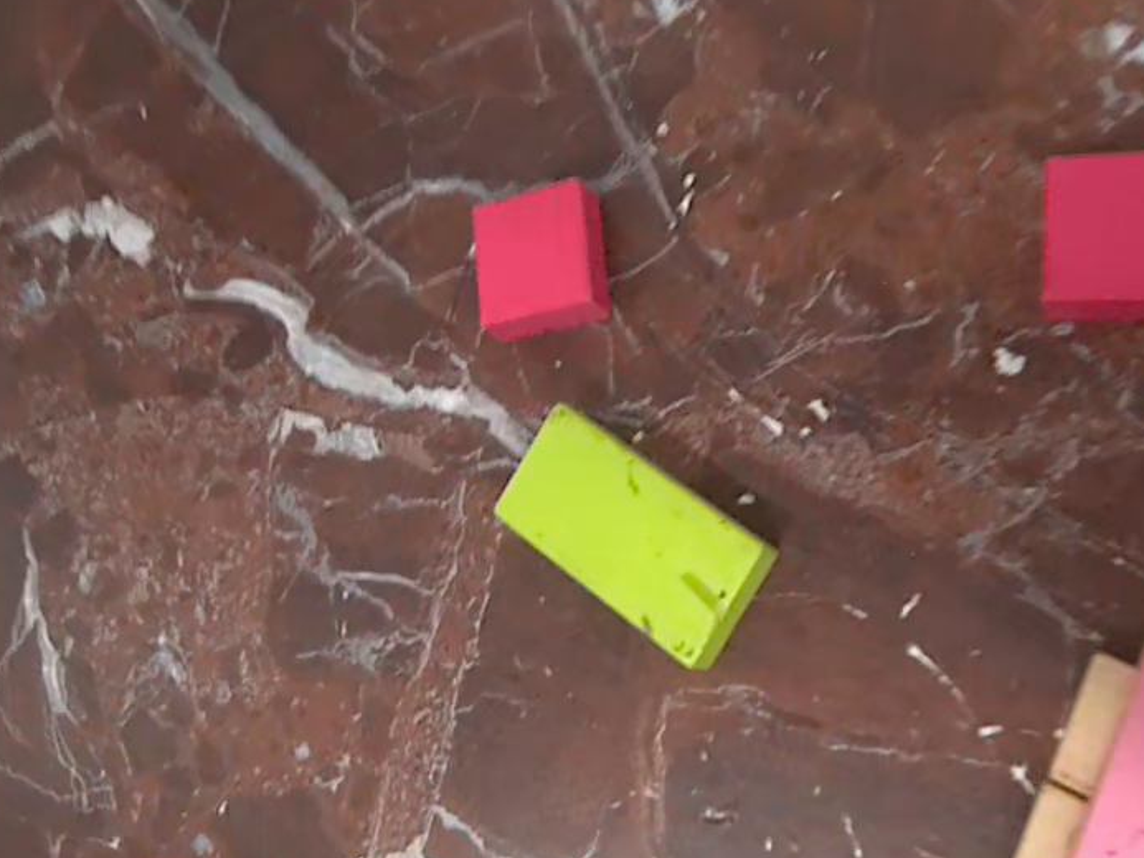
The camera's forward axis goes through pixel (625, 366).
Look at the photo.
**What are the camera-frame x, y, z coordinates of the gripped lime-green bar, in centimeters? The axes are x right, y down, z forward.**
[0.3, 2.7, 25.6]

